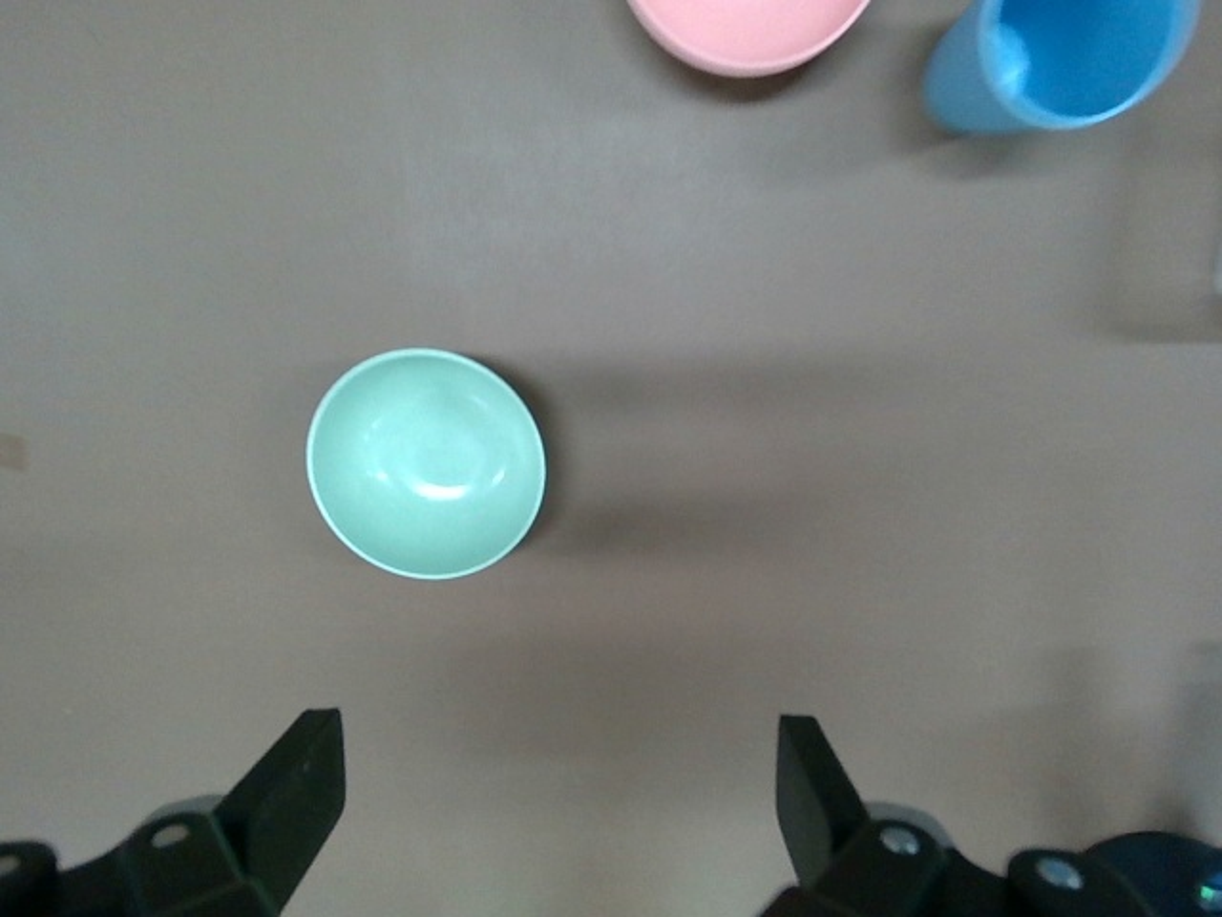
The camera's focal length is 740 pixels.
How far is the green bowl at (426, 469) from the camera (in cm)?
43.4
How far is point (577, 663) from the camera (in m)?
0.512
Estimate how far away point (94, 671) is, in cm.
52.1
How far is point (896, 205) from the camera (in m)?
0.427
